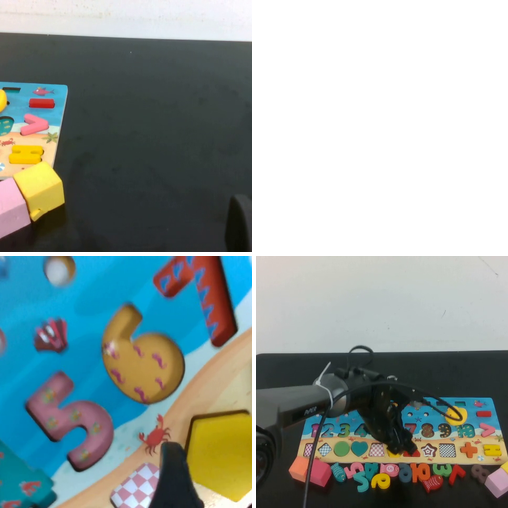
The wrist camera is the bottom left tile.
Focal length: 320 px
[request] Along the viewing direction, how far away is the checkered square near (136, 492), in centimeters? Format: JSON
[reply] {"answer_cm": 14.3}
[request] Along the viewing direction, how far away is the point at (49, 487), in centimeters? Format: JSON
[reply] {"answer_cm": 13.9}
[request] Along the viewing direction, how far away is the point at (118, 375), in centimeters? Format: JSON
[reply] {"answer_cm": 13.2}
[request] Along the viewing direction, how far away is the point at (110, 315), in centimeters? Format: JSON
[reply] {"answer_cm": 12.8}
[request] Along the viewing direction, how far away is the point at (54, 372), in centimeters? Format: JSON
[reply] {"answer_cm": 13.0}
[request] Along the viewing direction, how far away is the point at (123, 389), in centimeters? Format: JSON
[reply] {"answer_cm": 13.3}
